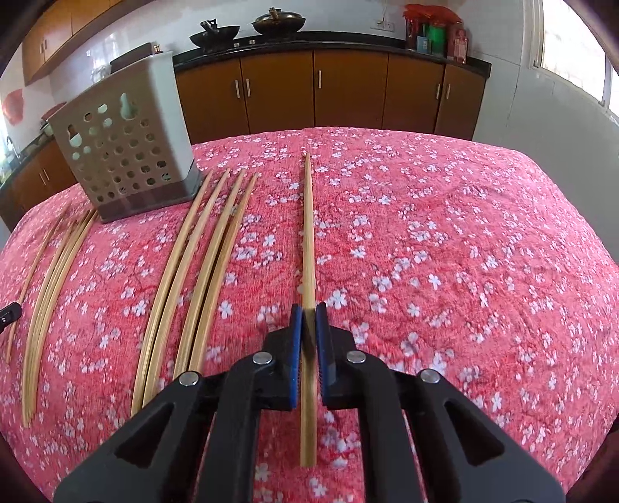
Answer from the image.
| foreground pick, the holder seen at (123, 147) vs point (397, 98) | holder seen at (123, 147) |
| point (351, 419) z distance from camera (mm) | 92 |
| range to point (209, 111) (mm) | 1094 |
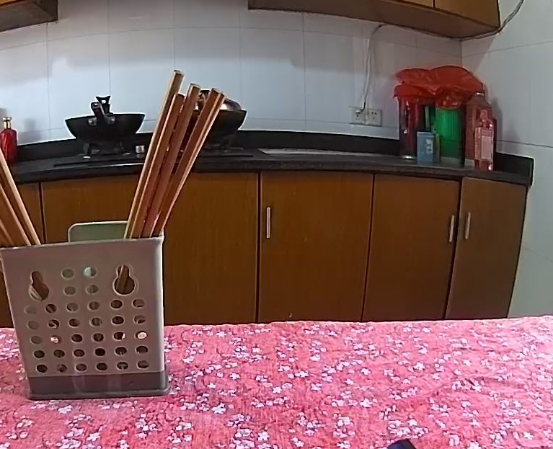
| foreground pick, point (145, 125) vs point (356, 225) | point (356, 225) |
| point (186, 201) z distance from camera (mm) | 1501 |
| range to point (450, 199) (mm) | 1675 |
